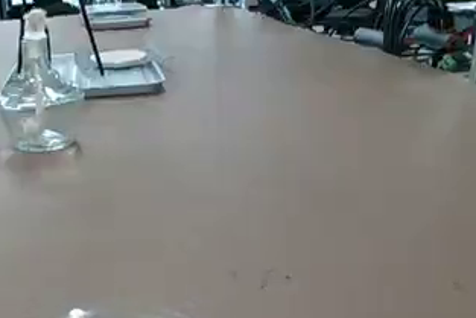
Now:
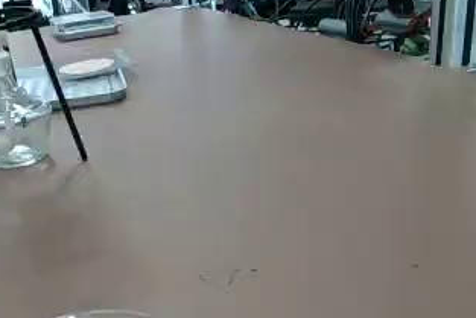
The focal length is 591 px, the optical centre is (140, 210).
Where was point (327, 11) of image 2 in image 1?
[363, 21]
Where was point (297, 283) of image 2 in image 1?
[333, 294]
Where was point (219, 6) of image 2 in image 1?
[252, 8]
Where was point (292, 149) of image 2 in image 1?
[327, 157]
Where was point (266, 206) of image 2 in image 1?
[301, 212]
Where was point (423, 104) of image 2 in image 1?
[463, 121]
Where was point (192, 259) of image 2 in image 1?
[223, 260]
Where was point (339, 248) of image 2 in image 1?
[377, 262]
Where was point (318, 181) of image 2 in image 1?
[354, 191]
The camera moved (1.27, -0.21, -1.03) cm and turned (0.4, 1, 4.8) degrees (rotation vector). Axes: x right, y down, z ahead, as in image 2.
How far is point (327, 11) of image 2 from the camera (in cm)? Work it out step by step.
Match in image 1: (363, 21)
Lens distortion: small
Corrected for the turn = (363, 21) rotated by (-0.4, -1, -4.8) degrees = (335, 9)
Disparity in x = 335 - 327 = 8 px, too small to triangulate
Estimated depth ~ 119.1 cm
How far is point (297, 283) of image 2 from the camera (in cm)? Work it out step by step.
Match in image 1: (333, 294)
Lens distortion: small
Corrected for the turn = (333, 294) rotated by (-0.4, -1, -4.8) degrees = (328, 282)
Disparity in x = 328 - 297 = 31 px
Pixels from centre = 328 - 140 = 188 px
Depth = (focal length * move right - pixels from centre * move ahead) / disparity = (591 * 1.27 - 188 * (-1.03)) / 31 = (750.57 - (-193.64)) / 31 = 944.21 / 31 = 30.5 cm
